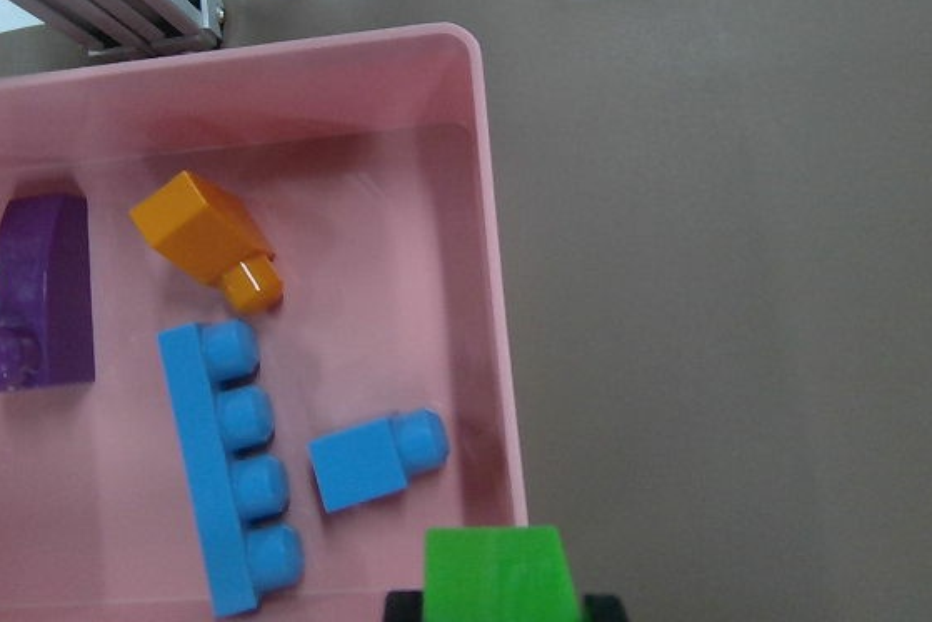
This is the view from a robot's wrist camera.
estimated width of the small blue block at (365, 462)	3.1 centimetres
the small blue block at (365, 462) size along longest axis	5.9 centimetres
